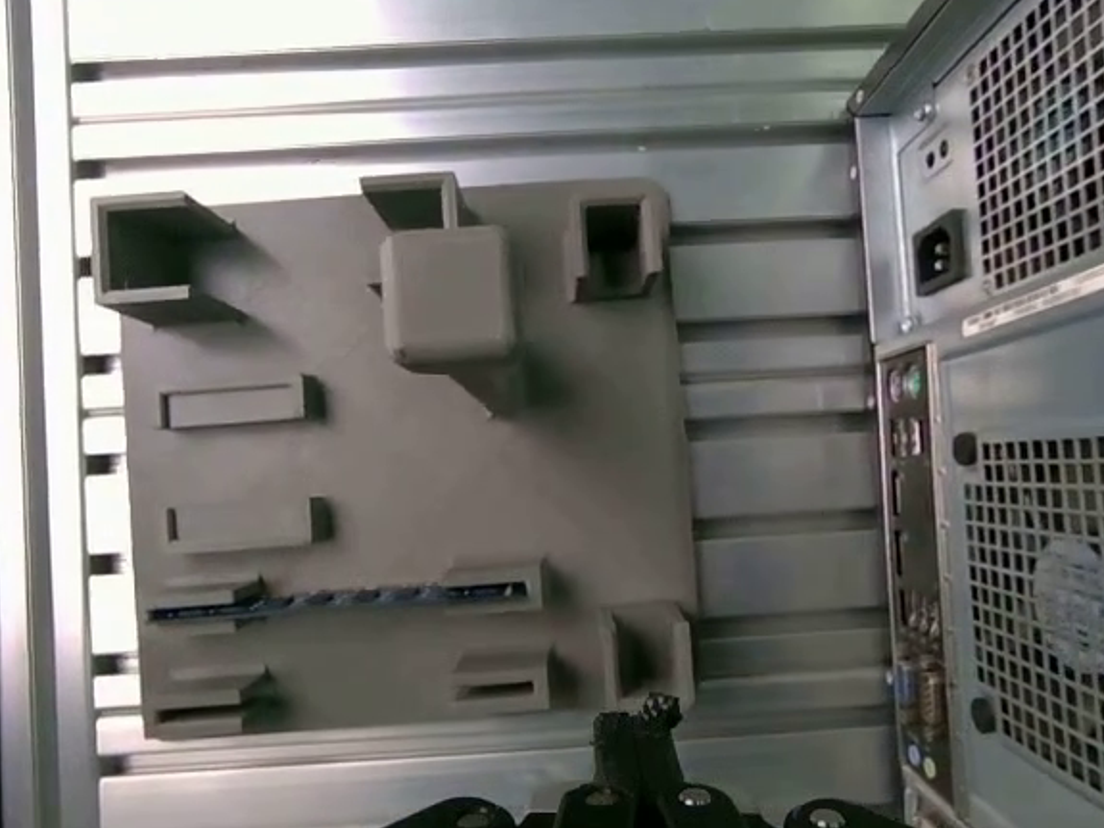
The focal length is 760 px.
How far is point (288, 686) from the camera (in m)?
0.293
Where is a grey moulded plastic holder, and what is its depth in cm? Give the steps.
Position in the image: (150, 235)
Edges: (161, 195), (171, 325)
Size in the image = √((171 - 161)² + (325 - 195)²) = 130 px
Real size ≈ 4.7 cm
Distance = focal length × real size / size in the image = 760 × 4.7 / 130 = 27.5 cm
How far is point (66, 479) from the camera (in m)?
0.300
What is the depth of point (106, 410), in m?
0.303
